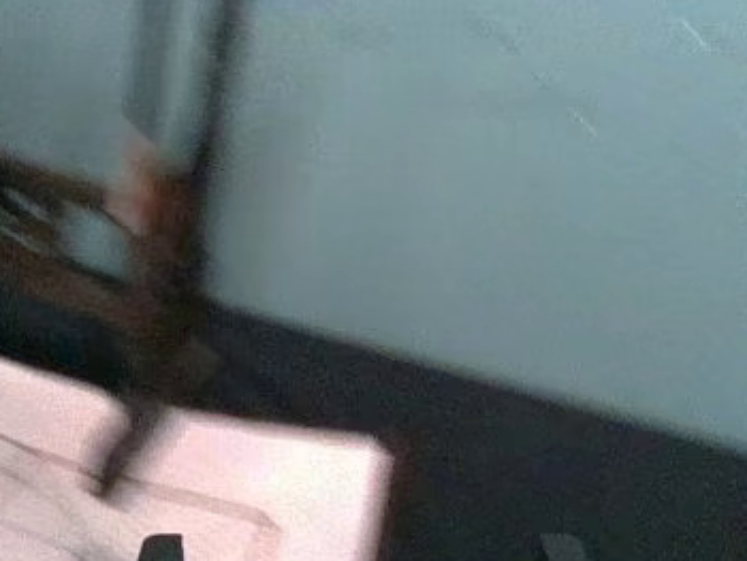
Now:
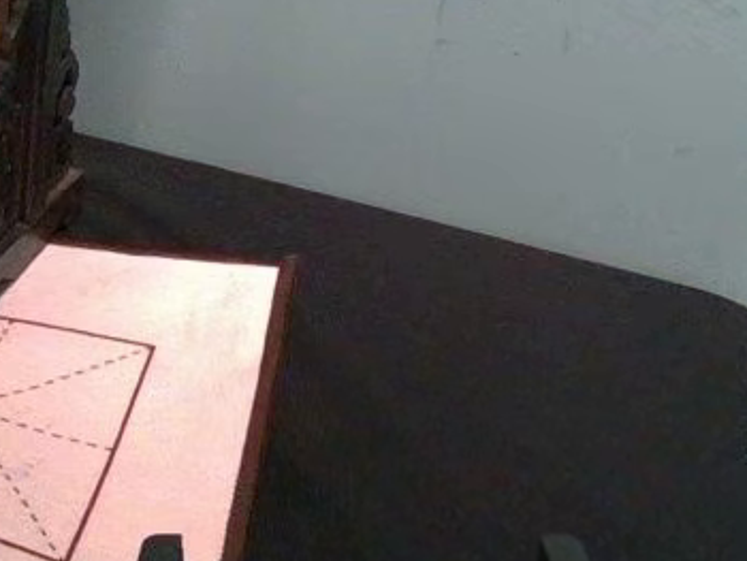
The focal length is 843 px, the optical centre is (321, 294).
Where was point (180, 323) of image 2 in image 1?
[298, 501]
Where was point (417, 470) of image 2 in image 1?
out of view
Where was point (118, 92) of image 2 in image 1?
[247, 270]
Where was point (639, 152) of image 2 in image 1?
[731, 332]
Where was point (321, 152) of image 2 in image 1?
[427, 325]
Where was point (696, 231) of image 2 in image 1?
out of view
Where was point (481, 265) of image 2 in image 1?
[576, 437]
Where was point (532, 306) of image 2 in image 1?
[625, 480]
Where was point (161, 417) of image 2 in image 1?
out of view
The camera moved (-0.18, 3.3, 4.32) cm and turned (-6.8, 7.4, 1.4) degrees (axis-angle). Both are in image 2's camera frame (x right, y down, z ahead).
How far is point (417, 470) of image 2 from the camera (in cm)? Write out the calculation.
Same point in image 1: out of view, so can't triangulate
Depth by eye ≈ 28.3 cm
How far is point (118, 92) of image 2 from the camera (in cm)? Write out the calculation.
Same point in image 1: (247, 270)
Lens distortion: small
Without the rotation = (247, 270) rotated by (6.8, -7.4, -1.4) degrees = (132, 171)
Shift in y = 171 − 92 = 79 px
Pixels from centre = 171 − 294 = -123 px
Depth = (focal length × move down − pixels from centre × move ahead) ÷ shift = (843 × 3.3 − (-123) × 4.32) ÷ 79 = (2781.9 − (-531.36)) ÷ 79 = 3313.26 ÷ 79 = 41.9 cm
